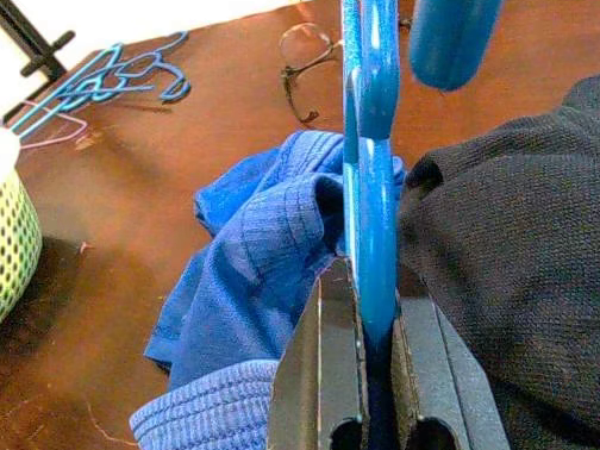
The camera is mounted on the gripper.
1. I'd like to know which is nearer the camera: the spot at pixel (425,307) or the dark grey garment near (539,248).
The spot at pixel (425,307)
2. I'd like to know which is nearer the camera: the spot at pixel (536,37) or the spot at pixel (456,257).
The spot at pixel (456,257)
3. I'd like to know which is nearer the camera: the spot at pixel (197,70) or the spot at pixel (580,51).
The spot at pixel (580,51)
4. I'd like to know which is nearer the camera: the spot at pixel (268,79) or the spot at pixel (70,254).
The spot at pixel (70,254)
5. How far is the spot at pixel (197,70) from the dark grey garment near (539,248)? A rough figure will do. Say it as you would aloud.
Sixty centimetres
